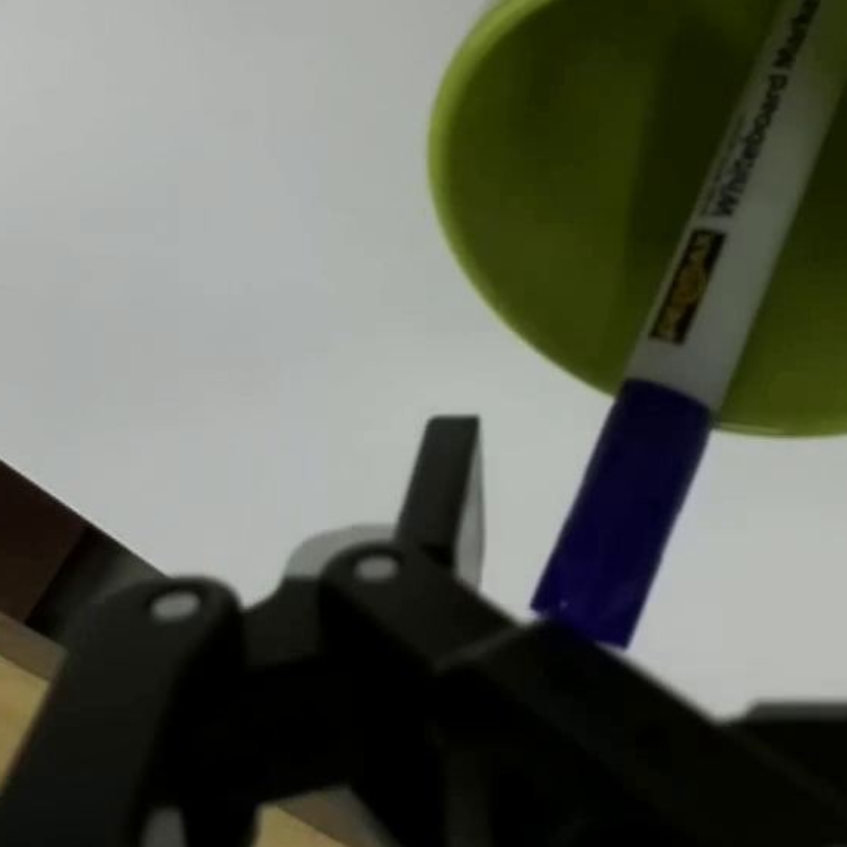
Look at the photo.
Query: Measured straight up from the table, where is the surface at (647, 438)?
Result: 0.112 m
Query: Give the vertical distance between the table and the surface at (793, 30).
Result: 0.043 m
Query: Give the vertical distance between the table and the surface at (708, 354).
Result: 0.098 m
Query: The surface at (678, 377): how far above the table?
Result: 0.102 m
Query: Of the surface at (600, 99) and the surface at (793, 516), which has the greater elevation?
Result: The surface at (600, 99)
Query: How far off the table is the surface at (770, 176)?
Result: 0.069 m
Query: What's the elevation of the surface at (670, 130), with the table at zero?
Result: 0.038 m
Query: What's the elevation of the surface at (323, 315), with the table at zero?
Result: 0.000 m
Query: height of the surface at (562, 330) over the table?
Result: 0.094 m
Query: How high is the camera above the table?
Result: 0.205 m
